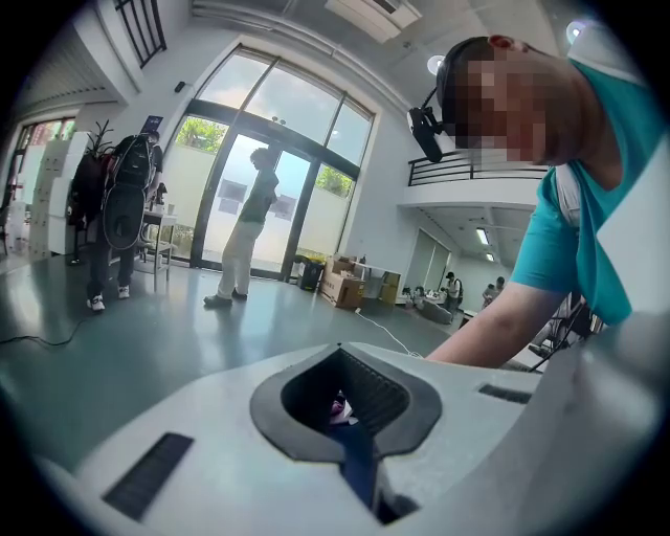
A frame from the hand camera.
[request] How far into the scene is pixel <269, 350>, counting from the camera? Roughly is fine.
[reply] The camera depth at pixel <269, 350> is 4 feet.
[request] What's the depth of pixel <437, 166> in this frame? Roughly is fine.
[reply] The z-distance from the camera to pixel <437, 166> is 10 feet.
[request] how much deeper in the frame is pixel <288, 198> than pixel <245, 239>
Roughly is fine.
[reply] With pixel <245, 239> set to zero depth, pixel <288, 198> sits at 4 feet.
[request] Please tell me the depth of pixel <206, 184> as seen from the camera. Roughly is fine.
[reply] The camera sees pixel <206, 184> at a depth of 6 feet.
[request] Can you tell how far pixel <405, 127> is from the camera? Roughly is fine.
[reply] From where the picture was taken, pixel <405, 127> is about 11 feet away.
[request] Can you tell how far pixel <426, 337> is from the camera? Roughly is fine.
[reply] The camera's distance to pixel <426, 337> comes out to 7 feet.
